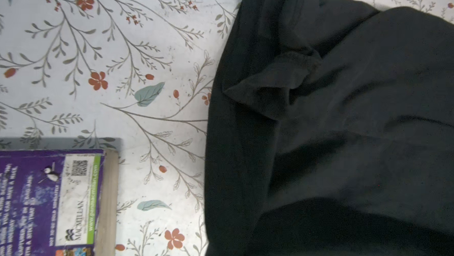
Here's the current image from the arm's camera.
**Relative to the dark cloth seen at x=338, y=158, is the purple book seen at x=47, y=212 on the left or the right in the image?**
left

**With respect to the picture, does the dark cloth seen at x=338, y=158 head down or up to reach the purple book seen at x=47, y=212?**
down

